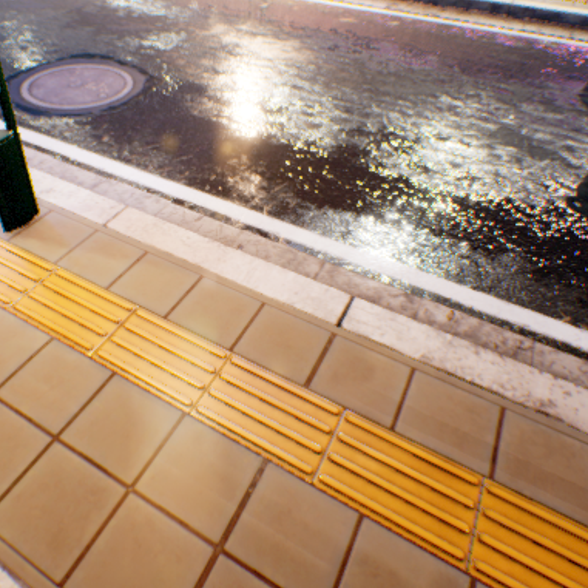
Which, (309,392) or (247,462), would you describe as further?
(309,392)

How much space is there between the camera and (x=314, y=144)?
391cm

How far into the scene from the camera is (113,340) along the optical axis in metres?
2.07

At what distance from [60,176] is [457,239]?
2.67 meters

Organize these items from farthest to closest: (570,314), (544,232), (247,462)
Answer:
(544,232) → (570,314) → (247,462)

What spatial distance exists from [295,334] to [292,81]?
11.2 ft

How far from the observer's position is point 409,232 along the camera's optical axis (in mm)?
3232

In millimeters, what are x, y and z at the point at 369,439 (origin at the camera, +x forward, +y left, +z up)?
(1952, -258, -518)

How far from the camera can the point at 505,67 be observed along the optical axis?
18.1 feet

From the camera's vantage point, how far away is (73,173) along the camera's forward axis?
325 centimetres

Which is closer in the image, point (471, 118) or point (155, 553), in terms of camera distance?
point (155, 553)

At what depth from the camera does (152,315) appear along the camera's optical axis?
7.23 ft

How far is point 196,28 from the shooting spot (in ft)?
18.8

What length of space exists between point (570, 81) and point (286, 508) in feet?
17.8

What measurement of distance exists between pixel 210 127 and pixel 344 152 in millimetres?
1120

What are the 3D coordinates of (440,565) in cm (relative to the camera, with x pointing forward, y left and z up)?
(170, -43, -81)

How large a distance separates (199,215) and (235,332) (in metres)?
1.16

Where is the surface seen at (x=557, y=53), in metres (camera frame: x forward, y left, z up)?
(5.98, -2.99, 2.81)

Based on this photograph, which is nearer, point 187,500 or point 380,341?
point 187,500

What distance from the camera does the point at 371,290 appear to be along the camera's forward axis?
9.17 feet

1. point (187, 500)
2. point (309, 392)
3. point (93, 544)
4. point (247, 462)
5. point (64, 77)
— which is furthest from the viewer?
point (64, 77)

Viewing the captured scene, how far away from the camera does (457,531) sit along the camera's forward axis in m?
1.78

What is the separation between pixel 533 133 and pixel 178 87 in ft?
10.3
